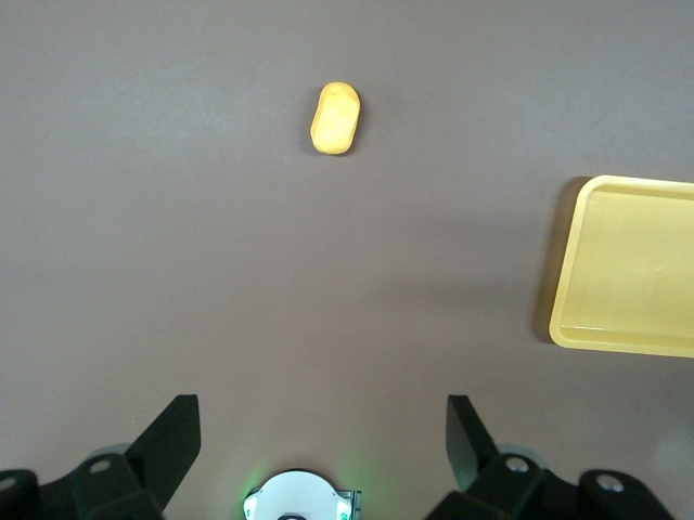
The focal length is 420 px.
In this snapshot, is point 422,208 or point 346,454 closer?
point 422,208

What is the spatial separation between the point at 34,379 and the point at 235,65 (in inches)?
23.19

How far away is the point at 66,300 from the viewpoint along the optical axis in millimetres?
643

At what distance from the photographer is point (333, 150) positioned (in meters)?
0.561

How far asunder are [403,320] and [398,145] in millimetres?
262

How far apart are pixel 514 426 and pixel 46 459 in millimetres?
792

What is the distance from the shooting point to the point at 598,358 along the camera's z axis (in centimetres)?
66.8

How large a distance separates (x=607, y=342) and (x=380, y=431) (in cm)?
38.7

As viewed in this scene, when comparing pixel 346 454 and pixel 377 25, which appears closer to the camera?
pixel 377 25

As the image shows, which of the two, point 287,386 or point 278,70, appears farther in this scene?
point 287,386

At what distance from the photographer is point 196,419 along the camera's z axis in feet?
0.492

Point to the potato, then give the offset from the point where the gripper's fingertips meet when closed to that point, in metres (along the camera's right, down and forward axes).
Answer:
(334,118), offset (-0.010, -0.249, 0.373)

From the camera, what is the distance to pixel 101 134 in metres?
0.588

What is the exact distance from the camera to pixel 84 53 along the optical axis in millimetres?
563

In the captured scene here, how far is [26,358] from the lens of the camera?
26.16 inches

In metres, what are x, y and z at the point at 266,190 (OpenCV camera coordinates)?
(-0.121, -0.108, 0.607)

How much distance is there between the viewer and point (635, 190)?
1.967ft

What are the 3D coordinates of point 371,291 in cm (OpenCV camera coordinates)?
(3.2, 4.2, 64.2)
